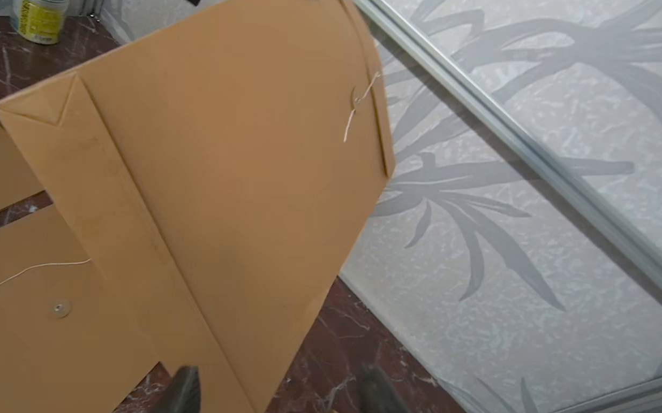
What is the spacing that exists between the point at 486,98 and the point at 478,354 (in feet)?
1.477

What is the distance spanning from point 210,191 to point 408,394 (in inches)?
24.65

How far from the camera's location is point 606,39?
1.659ft

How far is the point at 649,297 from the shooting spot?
2.001ft

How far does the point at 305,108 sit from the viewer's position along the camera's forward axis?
9.65 inches

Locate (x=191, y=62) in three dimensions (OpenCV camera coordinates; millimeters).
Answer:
(-66, -63, 157)

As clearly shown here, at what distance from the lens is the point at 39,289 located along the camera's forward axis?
37.8cm

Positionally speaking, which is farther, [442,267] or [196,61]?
[442,267]

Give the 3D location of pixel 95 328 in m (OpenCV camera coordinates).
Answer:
(-0.277, 0.133, 0.397)

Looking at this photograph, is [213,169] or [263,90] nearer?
[213,169]

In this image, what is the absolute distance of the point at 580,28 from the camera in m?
0.509

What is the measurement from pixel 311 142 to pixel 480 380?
0.681m

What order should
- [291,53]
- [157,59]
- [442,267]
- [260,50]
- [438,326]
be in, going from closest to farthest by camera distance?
[157,59] → [260,50] → [291,53] → [442,267] → [438,326]

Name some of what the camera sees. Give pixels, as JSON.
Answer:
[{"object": "thin white string", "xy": [346, 130]}]

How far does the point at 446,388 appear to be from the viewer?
781 mm

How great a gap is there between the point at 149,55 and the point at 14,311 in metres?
0.382

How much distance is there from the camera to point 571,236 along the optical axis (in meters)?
0.615

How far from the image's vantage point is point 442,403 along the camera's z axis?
0.725 meters
